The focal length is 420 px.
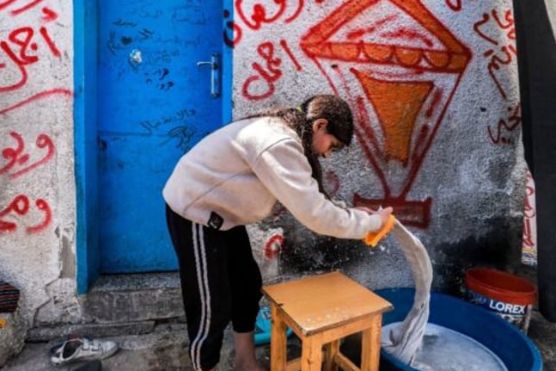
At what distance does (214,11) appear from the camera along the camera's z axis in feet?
9.30

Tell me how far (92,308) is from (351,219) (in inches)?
73.8

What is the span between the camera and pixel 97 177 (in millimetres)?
2837

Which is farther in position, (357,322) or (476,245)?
(476,245)

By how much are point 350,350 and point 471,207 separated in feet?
4.85

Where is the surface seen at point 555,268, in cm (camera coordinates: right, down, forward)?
(172, 52, 274)

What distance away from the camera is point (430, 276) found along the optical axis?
238 centimetres

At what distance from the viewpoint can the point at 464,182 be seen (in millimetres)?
3268

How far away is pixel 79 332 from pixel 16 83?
5.27 ft

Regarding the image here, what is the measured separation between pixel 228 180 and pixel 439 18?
7.02ft

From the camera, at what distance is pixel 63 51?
245 cm

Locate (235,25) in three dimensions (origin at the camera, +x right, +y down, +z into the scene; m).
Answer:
(-0.27, -1.01, 2.65)

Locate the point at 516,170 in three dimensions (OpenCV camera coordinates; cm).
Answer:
(184, -12, 337)

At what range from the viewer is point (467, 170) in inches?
128

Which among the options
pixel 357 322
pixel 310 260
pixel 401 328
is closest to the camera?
pixel 357 322

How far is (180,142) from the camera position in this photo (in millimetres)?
2938

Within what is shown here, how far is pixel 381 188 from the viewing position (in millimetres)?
3105

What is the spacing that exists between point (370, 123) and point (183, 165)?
158 centimetres

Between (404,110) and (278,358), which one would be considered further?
(404,110)

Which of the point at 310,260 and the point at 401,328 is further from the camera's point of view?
the point at 310,260

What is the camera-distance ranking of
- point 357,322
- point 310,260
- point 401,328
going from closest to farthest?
1. point 357,322
2. point 401,328
3. point 310,260

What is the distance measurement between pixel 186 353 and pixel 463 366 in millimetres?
1651

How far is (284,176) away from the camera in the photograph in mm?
1692
